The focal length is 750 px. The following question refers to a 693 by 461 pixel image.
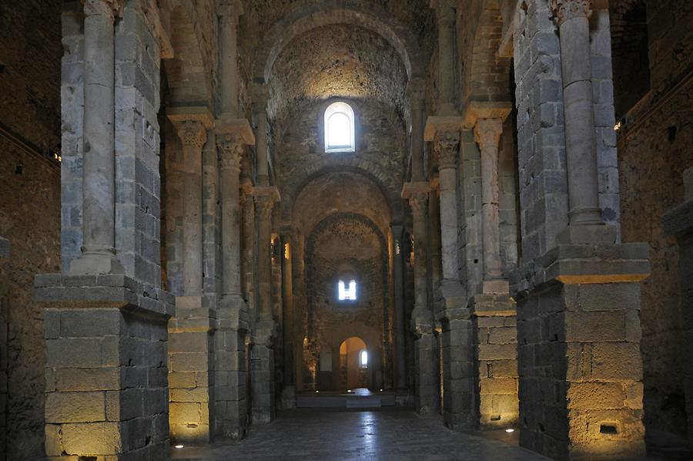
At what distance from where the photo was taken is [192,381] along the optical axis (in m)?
12.1

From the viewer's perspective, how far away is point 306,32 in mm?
20922

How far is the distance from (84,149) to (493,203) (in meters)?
7.66

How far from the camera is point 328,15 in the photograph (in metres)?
19.9

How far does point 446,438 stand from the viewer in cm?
1210

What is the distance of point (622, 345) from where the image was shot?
299 inches

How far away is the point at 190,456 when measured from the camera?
34.6 ft

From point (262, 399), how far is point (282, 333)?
7.08 m

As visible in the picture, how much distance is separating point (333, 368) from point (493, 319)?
2040 centimetres

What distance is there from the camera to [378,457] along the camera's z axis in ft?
32.8

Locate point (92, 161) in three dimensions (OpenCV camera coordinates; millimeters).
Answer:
(-2705, -735, 8031)

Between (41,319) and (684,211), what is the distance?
10.8 meters

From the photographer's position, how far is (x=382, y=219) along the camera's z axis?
96.4 ft

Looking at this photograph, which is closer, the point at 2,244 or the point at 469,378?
the point at 2,244

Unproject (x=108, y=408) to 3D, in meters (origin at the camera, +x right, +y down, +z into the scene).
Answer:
(-2.35, 1.75, 7.43)

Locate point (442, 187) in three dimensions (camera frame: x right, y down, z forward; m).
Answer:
(1.90, -0.85, 14.92)

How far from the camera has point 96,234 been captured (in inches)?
311

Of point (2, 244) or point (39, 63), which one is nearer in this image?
point (2, 244)

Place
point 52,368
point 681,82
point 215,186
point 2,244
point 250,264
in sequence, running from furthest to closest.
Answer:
point 250,264 > point 215,186 > point 681,82 > point 52,368 > point 2,244

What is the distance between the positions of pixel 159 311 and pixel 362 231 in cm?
2488

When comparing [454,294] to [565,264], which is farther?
[454,294]

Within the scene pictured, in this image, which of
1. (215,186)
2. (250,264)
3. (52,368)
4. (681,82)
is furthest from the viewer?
(250,264)

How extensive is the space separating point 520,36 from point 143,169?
488 cm
